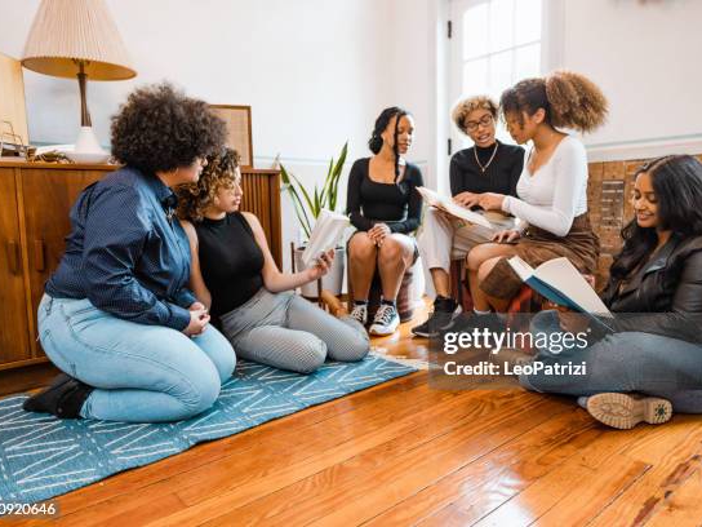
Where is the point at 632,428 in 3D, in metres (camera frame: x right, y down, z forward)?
(0.78, 0.46, 1.37)

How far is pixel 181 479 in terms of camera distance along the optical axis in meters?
1.18

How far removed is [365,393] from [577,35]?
2.33 metres

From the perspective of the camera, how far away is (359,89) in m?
3.63

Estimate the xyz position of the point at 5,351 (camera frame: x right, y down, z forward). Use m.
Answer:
(-1.18, 0.30, 1.71)

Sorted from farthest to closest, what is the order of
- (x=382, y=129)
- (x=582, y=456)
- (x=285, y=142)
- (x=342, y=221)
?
1. (x=285, y=142)
2. (x=382, y=129)
3. (x=342, y=221)
4. (x=582, y=456)

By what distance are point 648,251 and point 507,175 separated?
3.13 feet

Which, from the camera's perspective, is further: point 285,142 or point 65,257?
point 285,142

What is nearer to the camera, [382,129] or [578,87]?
[578,87]

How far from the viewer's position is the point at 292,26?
3.22m

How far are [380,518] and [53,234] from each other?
150 cm

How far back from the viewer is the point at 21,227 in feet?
5.62

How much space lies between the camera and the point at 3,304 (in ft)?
5.55

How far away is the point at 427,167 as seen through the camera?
3.60 meters

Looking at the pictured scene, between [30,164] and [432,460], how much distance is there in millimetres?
1615

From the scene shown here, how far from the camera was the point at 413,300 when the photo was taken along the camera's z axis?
2.73 m

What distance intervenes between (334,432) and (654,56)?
2397 millimetres

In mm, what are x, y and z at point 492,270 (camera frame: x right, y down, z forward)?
(541, 27, 1892)

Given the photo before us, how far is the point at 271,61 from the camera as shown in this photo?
10.3 ft

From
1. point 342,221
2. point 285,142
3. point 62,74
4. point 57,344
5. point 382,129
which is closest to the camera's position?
point 57,344

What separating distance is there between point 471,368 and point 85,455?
1.30m

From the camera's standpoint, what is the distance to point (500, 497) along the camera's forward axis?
106 cm

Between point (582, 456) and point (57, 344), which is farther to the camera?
point (57, 344)
